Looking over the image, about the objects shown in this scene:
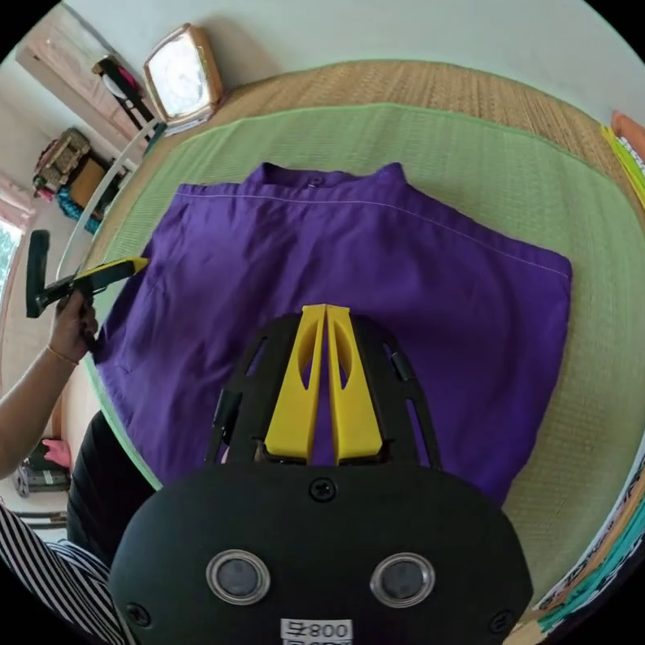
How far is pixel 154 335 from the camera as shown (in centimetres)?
27.3

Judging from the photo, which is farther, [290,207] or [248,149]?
[248,149]

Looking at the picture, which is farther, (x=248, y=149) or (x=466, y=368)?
(x=248, y=149)

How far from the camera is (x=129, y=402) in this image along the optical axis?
0.244 meters

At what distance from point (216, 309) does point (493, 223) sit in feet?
0.990

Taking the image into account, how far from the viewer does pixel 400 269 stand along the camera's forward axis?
182mm

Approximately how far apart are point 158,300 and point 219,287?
0.148 meters

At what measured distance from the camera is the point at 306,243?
21.4 cm

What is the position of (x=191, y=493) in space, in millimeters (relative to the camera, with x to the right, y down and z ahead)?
(-32, 42, 41)

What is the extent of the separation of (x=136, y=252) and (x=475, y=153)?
626 millimetres

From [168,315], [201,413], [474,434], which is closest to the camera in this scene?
[474,434]

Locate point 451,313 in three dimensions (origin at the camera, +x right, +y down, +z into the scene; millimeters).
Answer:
(102, -6, 164)

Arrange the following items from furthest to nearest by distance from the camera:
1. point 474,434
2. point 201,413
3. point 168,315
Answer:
point 168,315, point 201,413, point 474,434

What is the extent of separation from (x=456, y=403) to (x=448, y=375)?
0.023 meters

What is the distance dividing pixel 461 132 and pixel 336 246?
263 millimetres

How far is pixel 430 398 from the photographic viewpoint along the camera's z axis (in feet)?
0.522

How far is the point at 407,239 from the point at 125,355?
0.427 m

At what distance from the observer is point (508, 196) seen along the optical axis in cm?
17.7

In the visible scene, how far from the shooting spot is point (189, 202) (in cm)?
31.9

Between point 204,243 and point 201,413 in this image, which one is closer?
point 201,413

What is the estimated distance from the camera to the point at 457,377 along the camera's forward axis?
155 mm

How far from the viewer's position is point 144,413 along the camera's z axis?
0.222 metres

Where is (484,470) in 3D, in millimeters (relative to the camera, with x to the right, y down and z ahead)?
(130, 121, 132)
